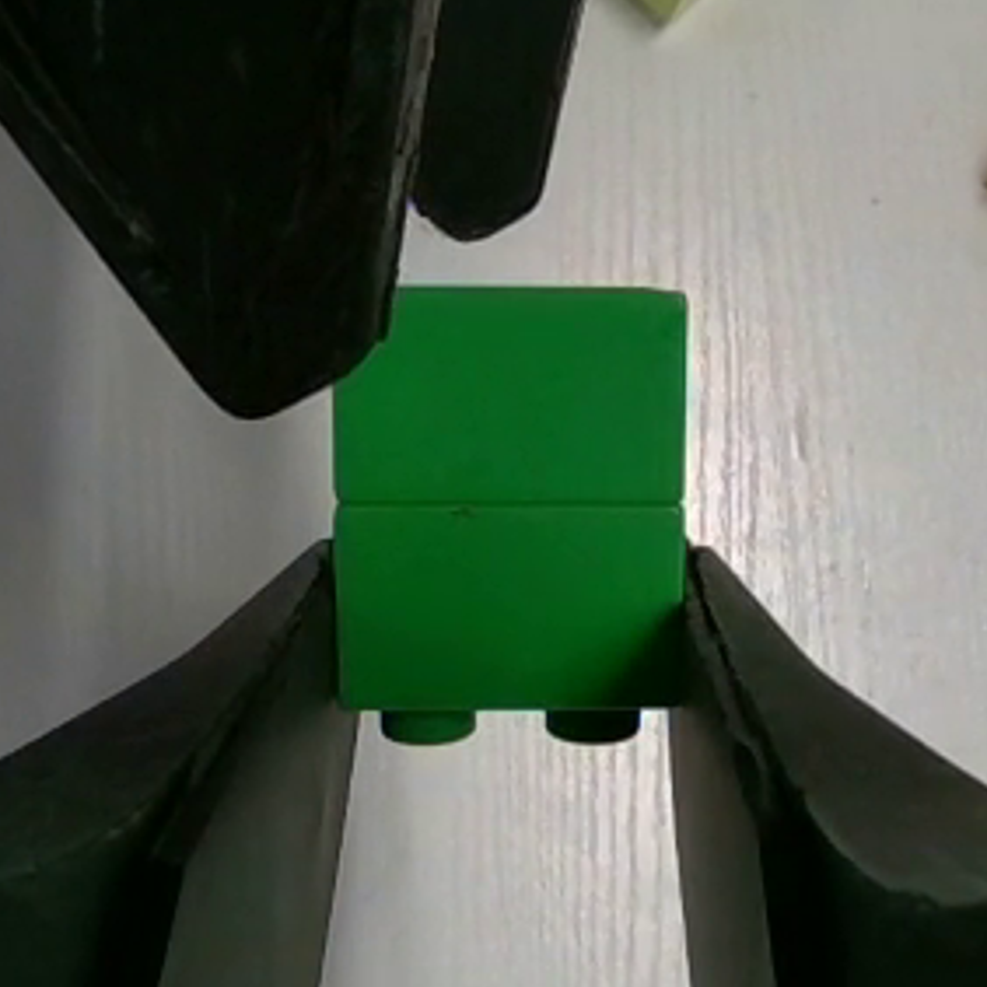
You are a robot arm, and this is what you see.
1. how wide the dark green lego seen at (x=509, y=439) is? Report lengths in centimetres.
3.1 centimetres
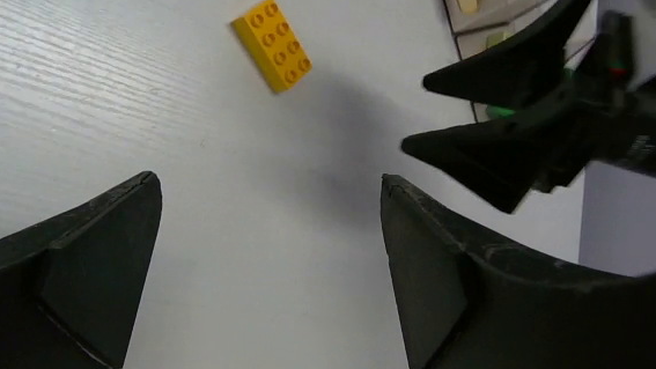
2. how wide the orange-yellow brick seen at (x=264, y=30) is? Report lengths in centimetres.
3.5 centimetres
